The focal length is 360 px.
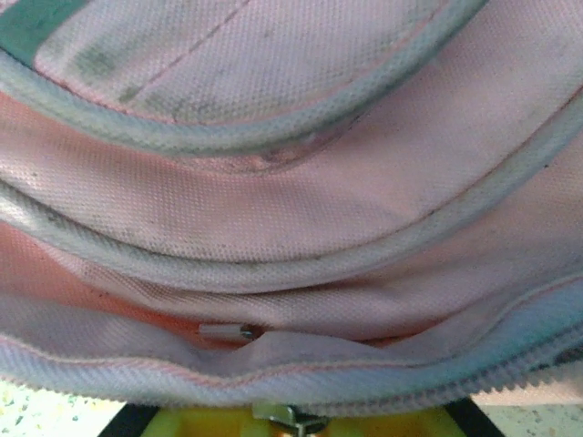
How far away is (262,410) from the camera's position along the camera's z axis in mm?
58

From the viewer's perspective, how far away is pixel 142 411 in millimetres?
59

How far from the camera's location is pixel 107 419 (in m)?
0.116

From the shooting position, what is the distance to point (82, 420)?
0.382ft

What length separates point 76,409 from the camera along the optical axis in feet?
0.386

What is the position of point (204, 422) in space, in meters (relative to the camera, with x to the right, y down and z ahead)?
(-0.015, 0.034, 0.059)

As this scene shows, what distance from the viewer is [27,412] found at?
0.388 feet

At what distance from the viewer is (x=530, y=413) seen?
109 millimetres

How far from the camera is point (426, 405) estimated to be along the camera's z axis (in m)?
0.059

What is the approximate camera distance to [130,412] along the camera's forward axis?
0.058m

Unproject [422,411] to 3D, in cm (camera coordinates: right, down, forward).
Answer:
(2.1, 3.1, 5.8)
